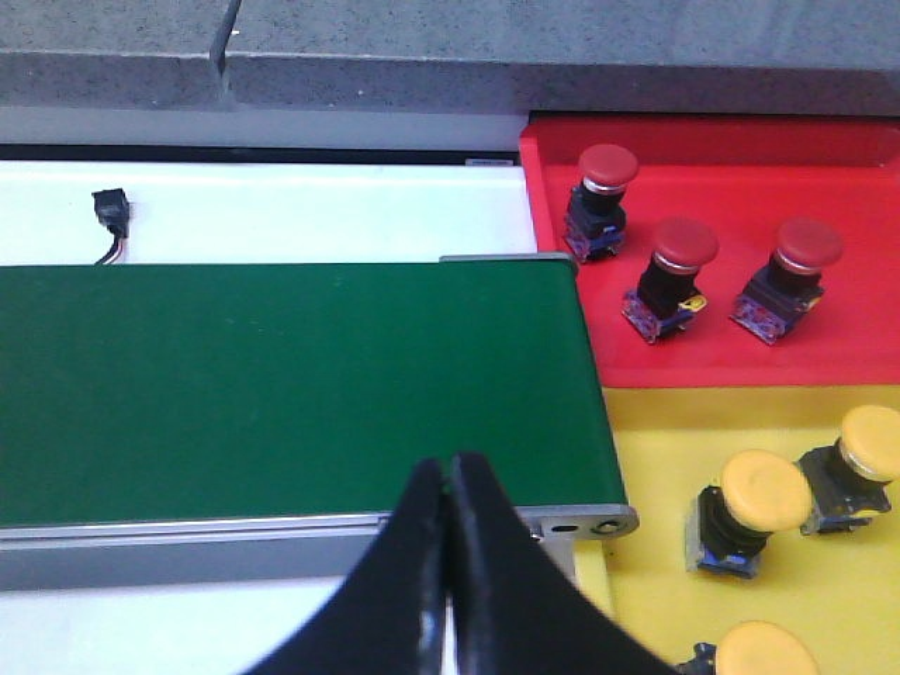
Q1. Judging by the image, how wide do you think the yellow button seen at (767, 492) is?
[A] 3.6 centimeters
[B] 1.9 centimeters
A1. A

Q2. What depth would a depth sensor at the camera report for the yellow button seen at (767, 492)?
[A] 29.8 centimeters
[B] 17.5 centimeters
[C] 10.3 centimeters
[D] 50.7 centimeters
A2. A

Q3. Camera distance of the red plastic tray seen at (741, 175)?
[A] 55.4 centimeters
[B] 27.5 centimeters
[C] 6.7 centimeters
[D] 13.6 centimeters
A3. A

